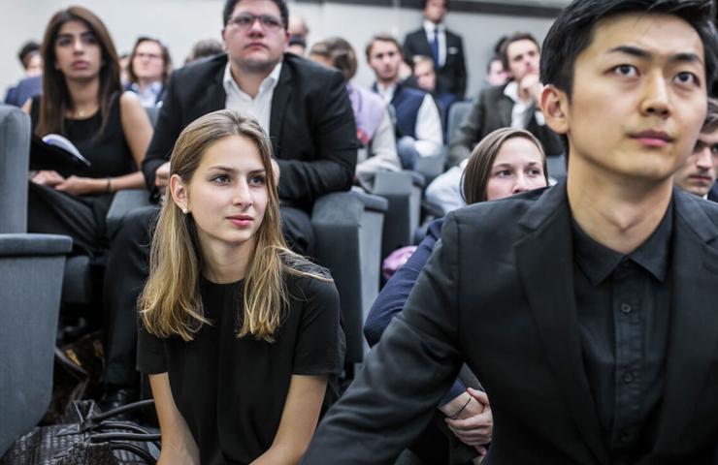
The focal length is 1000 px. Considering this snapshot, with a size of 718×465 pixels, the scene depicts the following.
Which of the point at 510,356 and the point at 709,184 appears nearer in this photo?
the point at 510,356

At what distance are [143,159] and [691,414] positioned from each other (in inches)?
86.6

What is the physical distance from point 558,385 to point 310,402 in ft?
2.51

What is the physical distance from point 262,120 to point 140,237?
57cm

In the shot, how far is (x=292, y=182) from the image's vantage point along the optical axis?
279 cm

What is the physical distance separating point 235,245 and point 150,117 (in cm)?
159

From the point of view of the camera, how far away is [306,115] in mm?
2977

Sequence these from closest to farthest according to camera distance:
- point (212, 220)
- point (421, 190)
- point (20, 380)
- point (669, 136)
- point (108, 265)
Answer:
point (669, 136) < point (212, 220) < point (20, 380) < point (108, 265) < point (421, 190)

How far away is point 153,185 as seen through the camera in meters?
2.91

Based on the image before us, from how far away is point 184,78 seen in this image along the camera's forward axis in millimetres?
3016

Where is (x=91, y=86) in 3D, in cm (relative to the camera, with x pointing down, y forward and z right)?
(-49, 335, -90)

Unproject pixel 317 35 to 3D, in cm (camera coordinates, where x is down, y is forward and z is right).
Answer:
(-157, 797, -33)

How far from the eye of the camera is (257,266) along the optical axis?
74.0 inches

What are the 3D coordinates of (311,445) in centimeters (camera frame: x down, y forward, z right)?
(26, 121, -6)

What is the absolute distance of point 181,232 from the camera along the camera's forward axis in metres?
1.96

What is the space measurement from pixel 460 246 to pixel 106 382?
1.67 m

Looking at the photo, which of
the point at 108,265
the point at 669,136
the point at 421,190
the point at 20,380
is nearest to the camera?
the point at 669,136

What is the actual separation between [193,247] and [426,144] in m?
3.05

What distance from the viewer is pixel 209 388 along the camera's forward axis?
6.17ft

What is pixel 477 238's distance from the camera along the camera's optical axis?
1213mm

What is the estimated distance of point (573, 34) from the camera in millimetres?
1174

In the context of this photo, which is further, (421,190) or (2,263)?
(421,190)

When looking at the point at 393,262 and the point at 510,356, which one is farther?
the point at 393,262
